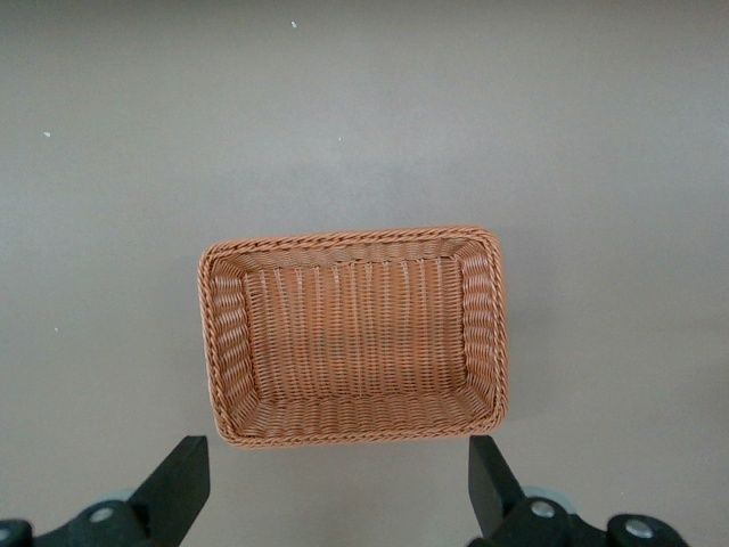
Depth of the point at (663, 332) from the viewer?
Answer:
It's 567 mm away.
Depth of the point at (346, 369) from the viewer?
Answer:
It's 562 mm away.
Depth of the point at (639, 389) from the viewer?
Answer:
It's 575 mm away.
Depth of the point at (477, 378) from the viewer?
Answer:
It's 538 mm away.
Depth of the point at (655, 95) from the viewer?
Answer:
It's 536 mm away.
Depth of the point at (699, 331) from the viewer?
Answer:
It's 567 mm away.
